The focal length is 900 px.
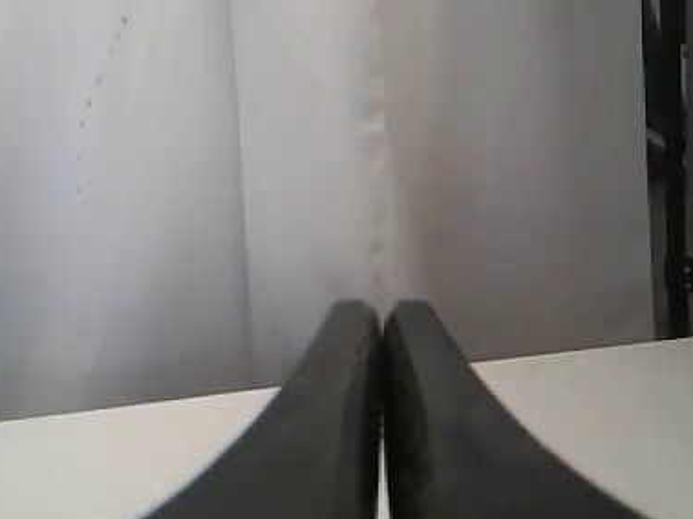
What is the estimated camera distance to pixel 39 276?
91.4cm

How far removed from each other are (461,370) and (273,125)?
2.493 feet

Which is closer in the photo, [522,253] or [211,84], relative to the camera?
[211,84]

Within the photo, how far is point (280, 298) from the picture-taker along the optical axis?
2.986 ft

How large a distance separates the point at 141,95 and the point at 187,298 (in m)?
0.209

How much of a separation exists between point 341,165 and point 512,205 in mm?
176

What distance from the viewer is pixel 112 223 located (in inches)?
35.12

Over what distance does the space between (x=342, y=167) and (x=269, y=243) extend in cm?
10.7

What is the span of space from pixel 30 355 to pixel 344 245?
0.340 meters

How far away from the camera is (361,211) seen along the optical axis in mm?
875

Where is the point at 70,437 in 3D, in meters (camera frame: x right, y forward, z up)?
(-0.219, 0.743, -0.140)

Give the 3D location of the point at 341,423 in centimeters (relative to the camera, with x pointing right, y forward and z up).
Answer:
(0.0, 8.6, -1.5)

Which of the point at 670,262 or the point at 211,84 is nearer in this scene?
the point at 211,84

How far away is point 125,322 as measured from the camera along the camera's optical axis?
924mm

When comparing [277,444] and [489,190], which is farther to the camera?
[489,190]

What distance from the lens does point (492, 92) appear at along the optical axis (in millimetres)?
836

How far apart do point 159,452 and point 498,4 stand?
0.479 m

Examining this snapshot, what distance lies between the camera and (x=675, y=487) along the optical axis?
600 millimetres

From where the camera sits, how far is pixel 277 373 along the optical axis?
36.91 inches

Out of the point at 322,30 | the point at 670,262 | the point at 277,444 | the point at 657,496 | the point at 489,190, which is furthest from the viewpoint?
the point at 670,262

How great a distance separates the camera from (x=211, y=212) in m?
0.881

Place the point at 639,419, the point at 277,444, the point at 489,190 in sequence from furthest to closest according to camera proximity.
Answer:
the point at 489,190
the point at 639,419
the point at 277,444

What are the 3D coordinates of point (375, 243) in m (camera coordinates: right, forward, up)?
(0.029, 0.888, 0.015)
